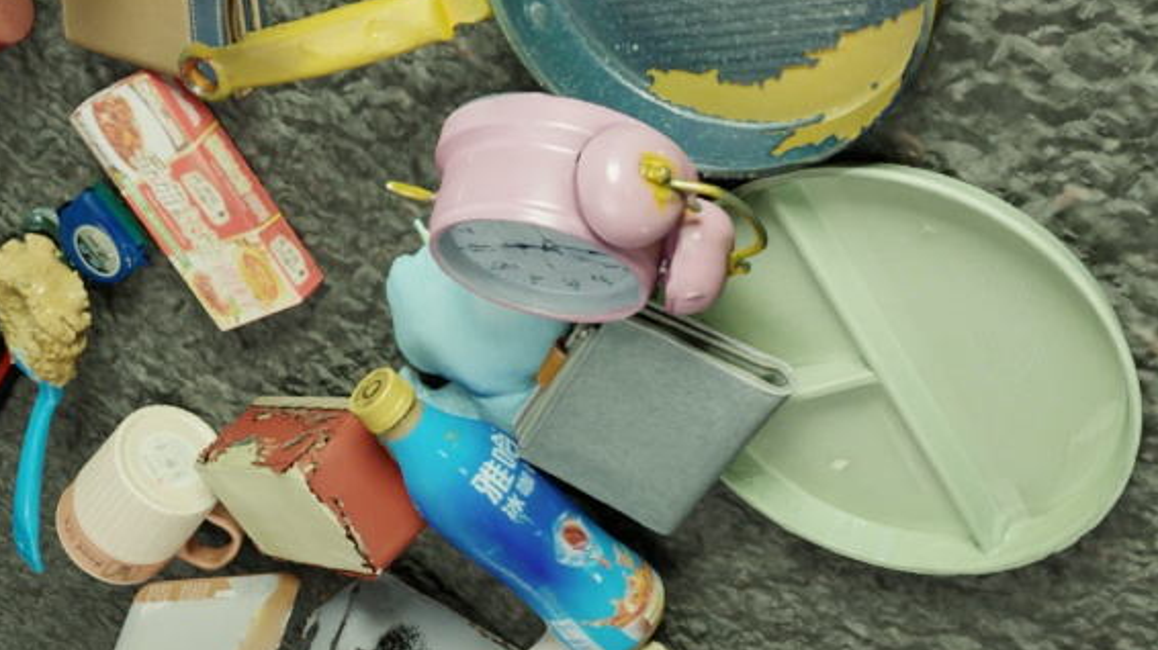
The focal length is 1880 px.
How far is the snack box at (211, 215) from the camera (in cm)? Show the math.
Endpoints: (117, 81), (280, 312)
True size ~ 15.8 cm
Size in pixels = sqrt((280 - 117)**2 + (312 - 81)**2) = 283 px
Depth = focal length * true size / size in pixels = 1880 * 15.8 / 283 = 105.0 cm
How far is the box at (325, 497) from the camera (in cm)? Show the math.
Endpoints: (249, 406), (379, 573)
True size ~ 12.2 cm
Size in pixels = sqrt((379 - 249)**2 + (573 - 406)**2) = 212 px
Depth = focal length * true size / size in pixels = 1880 * 12.2 / 212 = 108.2 cm
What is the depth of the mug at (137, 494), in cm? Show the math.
Endpoints: (56, 532), (241, 533)
True size ~ 12.0 cm
Size in pixels = sqrt((241 - 56)**2 + (533 - 532)**2) = 185 px
Depth = focal length * true size / size in pixels = 1880 * 12.0 / 185 = 121.9 cm
